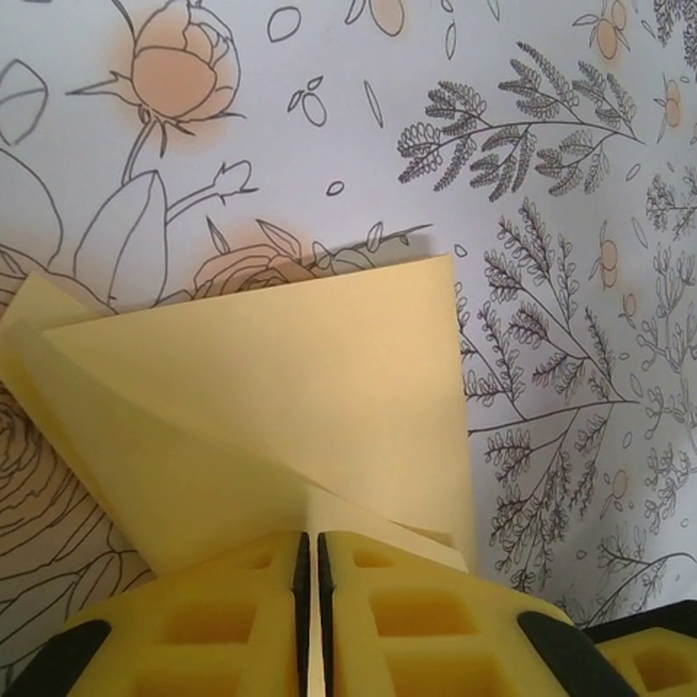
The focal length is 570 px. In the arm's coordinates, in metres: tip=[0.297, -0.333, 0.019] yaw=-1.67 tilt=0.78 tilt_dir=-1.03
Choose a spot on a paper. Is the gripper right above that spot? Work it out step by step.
Paper: pixel (228, 420)
Spot straight below the gripper: (297, 548)
Error right in the picture ≈ -0.014 m
Error up in the picture ≈ 0.024 m
Picture right, in the arm's axes = (cos(yaw), sin(yaw)) = (cos(-1.67), sin(-1.67)) = (-0.099, -0.995)
Picture up, in the arm's axes = (-sin(yaw), cos(yaw)) = (0.995, -0.099)
Move = error right × picture right + error up × picture up = -0.014 × (-0.099, -0.995) + 0.024 × (0.995, -0.099) = (0.025, 0.012) m
Target = tip + move = (0.297, -0.333) + (0.025, 0.012) = (0.322, -0.321) m
Length of the move = √(0.025² + 0.012²) = 0.028 m
Lined up (within 0.02 m)? 0.028 ≥ 0.02, so no
